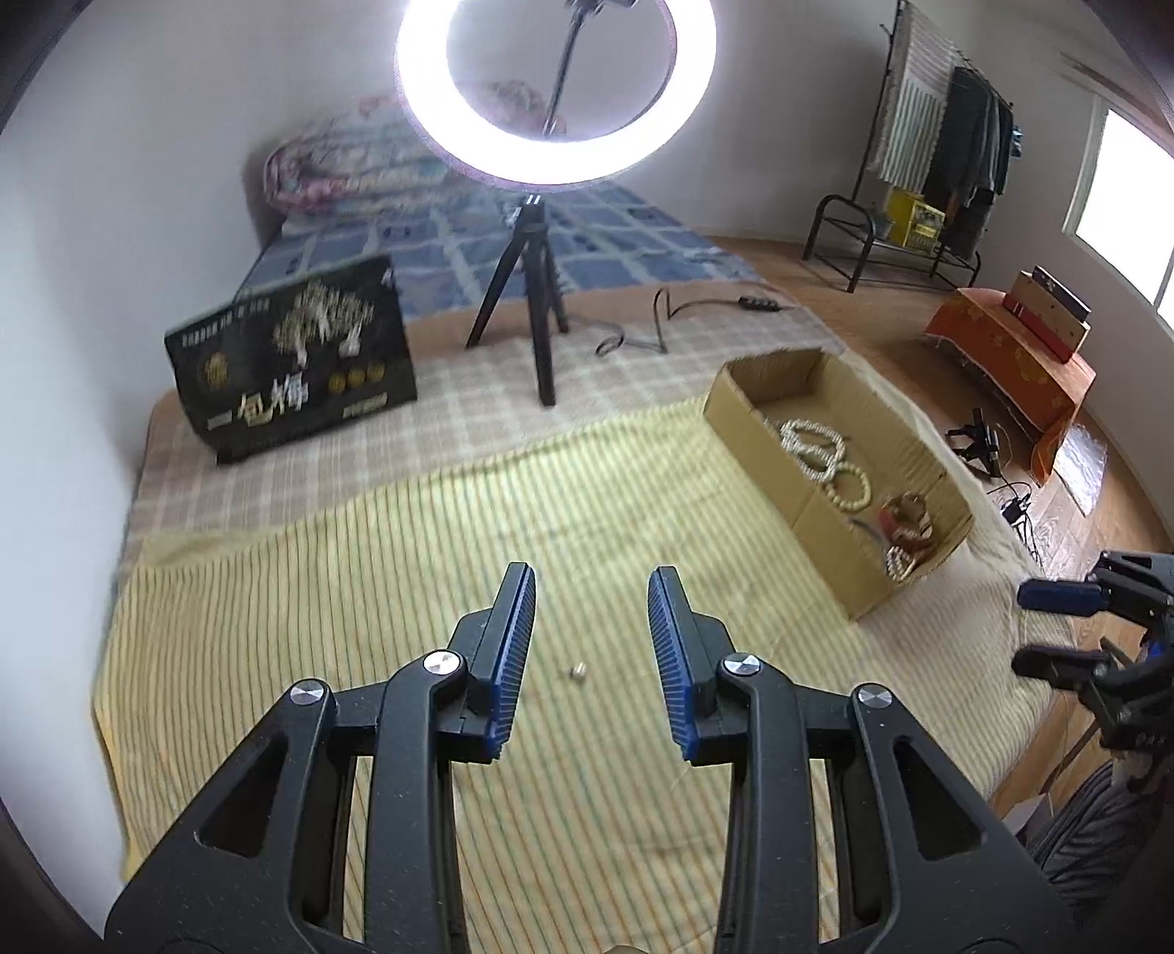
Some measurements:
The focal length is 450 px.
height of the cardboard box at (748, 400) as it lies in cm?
6.5
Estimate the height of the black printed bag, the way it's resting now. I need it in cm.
13.1
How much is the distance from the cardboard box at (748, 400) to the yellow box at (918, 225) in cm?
213.8
